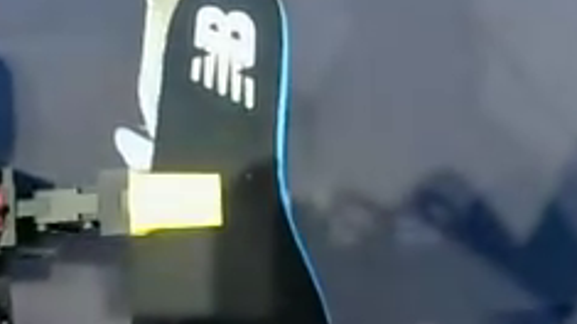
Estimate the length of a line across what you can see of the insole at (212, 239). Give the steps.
True size ≈ 7.3 cm
Endpoints: (128, 252), (293, 228)
Size in pixels = √((293 − 128)² + (252 − 228)²) = 167 px
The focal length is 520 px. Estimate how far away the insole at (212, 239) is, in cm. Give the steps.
Depth = focal length × true size ÷ size in pixels = 520 × 7.3 ÷ 167 = 22.7 cm
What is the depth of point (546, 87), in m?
0.392
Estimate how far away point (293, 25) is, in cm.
45.1
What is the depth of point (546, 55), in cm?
39.2
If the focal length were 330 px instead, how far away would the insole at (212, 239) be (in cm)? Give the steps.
Depth = focal length × true size ÷ size in pixels = 330 × 7.3 ÷ 167 = 14.4 cm
